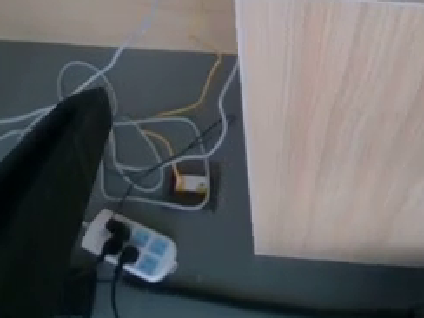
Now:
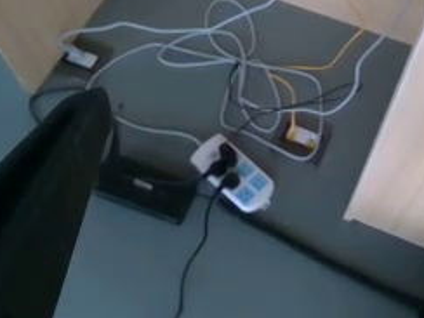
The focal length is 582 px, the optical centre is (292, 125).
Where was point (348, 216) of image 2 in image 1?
[257, 252]
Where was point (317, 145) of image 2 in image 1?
[208, 188]
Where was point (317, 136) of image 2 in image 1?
[206, 179]
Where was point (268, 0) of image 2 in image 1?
[116, 52]
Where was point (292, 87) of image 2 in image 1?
[166, 139]
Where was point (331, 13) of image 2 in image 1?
[186, 47]
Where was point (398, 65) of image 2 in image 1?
hidden
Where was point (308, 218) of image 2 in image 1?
[221, 266]
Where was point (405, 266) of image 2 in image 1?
[329, 284]
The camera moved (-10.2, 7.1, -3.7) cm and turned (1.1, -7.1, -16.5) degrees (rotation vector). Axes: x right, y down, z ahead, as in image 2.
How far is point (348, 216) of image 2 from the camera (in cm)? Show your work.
Match in image 1: (257, 252)
Lens distortion: small
With the camera's turn undone = (257, 252) rotated by (-1.1, 7.1, 16.5) degrees = (292, 258)
Shift in x = 292 - 348 = -56 px
Pixels from centre = 292 - 292 = 0 px
Depth = (focal length * move right - pixels from centre * move ahead) / shift = (582 * (-10.2) - 0 * (-3.7)) / (-56) = (-5936.4 - 0) / (-56) = -5936.4 / (-56) = 106.0 cm
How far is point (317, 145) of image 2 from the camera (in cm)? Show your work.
Match in image 1: (208, 188)
Lens distortion: small
With the camera's turn undone = (208, 188) rotated by (-1.1, 7.1, 16.5) degrees = (264, 182)
Shift in x = 264 - 317 = -53 px
Pixels from centre = 264 - 292 = -28 px
Depth = (focal length * move right - pixels from centre * move ahead) / shift = (582 * (-10.2) - (-28) * (-3.7)) / (-53) = (-5936.4 - 103.6) / (-53) = -6040 / (-53) = 114.0 cm
